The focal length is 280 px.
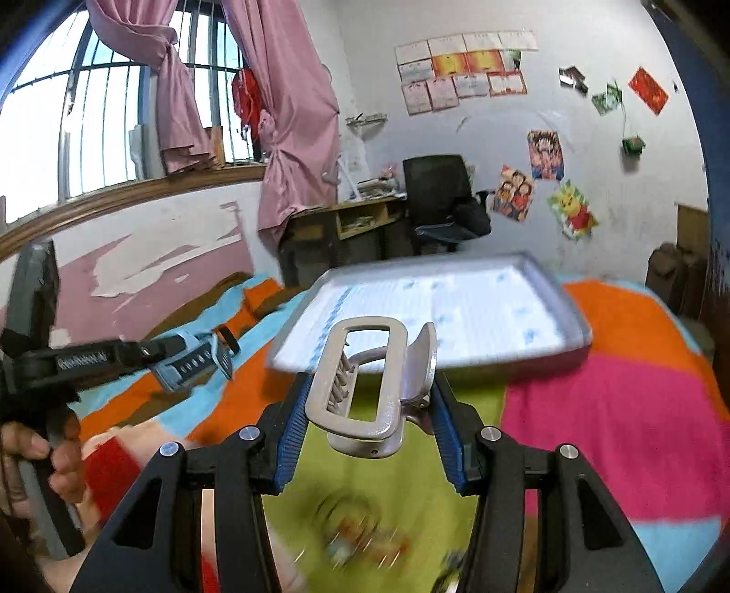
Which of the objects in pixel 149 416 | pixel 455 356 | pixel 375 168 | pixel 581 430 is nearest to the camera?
pixel 581 430

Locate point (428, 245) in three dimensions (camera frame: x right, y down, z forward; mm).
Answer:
(475, -484, 2116)

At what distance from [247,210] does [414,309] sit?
1.099 metres

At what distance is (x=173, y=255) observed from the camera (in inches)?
33.56

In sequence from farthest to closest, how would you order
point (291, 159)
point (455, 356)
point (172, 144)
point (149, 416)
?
point (291, 159) → point (172, 144) → point (149, 416) → point (455, 356)

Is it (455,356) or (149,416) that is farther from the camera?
(149,416)

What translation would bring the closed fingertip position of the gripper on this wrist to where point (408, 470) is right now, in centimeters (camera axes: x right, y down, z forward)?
(3.6, 11.1, 9.2)

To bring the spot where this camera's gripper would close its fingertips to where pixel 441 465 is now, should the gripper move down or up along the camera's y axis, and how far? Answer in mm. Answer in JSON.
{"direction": "down", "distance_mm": 103}

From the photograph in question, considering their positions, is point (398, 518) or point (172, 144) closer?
point (398, 518)

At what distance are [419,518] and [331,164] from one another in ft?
5.715

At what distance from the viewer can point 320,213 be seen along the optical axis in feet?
3.708

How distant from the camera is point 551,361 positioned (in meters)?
0.212

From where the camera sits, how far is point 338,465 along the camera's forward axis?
24.1 cm

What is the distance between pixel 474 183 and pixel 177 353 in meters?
2.075

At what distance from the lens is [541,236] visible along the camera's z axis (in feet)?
5.550

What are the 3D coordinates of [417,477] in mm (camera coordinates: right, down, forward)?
(45, 152, 215)

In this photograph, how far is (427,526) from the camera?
0.180 m

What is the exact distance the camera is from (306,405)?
0.301 ft

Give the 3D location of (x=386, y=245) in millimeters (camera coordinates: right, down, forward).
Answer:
(161, -518, 2283)

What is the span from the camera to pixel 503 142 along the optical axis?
1.557 metres

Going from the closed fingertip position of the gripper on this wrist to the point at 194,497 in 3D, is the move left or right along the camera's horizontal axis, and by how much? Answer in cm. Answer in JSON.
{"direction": "left", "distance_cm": 4.9}

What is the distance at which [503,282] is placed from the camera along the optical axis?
0.370 metres

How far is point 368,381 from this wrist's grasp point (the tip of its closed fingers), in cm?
12.5

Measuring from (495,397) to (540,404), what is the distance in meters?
0.045

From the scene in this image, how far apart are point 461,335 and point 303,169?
145.8cm

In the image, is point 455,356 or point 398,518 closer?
point 398,518

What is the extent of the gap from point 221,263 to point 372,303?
3.009 ft
